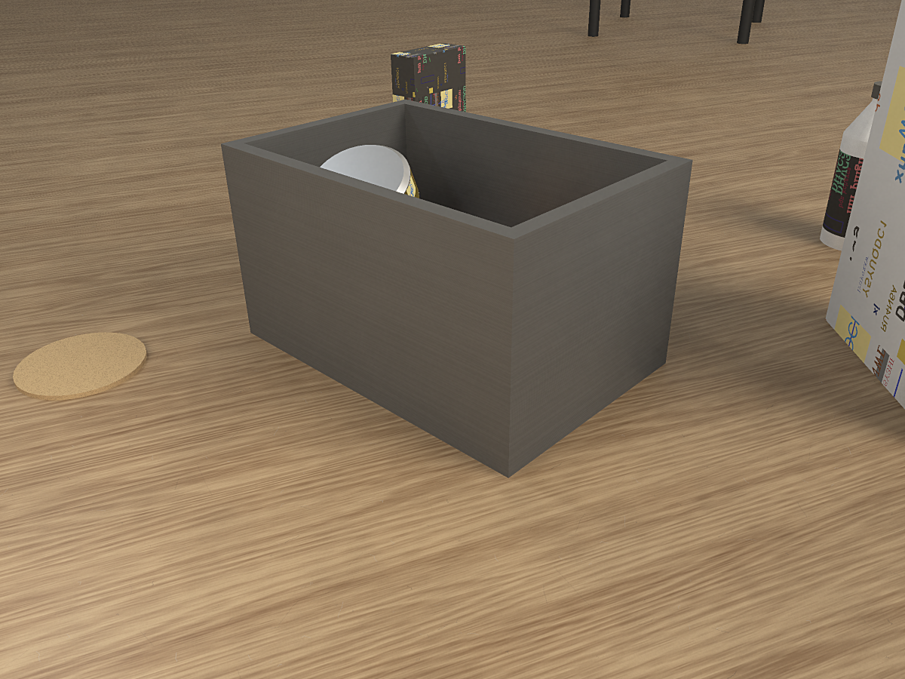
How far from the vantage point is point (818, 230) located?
2.966ft

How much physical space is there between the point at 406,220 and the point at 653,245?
0.19m

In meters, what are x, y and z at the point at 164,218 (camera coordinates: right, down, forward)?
(-0.350, -0.147, 0.971)

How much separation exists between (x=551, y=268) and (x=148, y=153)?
931 mm

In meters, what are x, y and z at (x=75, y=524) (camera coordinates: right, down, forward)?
(-0.235, 0.115, 0.499)

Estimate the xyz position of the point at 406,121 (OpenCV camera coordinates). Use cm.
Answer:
(-4.3, -20.3, 74.7)

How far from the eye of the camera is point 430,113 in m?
0.72

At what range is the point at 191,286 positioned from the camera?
80.1 cm

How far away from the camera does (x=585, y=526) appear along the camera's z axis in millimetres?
490

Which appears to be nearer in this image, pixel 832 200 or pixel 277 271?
pixel 277 271

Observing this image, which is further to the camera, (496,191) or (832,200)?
(832,200)

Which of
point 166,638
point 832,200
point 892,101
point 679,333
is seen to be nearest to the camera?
point 166,638

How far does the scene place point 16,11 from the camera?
2.78 m

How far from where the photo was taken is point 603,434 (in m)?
0.57

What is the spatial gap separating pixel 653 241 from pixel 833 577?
24.8 centimetres

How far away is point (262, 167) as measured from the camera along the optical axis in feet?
1.97

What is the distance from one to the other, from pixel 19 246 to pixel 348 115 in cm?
45.2

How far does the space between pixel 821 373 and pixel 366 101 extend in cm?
108.2

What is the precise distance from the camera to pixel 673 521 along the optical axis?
493 millimetres

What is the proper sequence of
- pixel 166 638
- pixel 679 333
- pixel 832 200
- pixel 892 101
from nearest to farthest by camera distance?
pixel 166 638, pixel 892 101, pixel 679 333, pixel 832 200

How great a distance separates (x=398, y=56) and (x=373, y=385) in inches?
19.43

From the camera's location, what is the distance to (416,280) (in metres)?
0.52
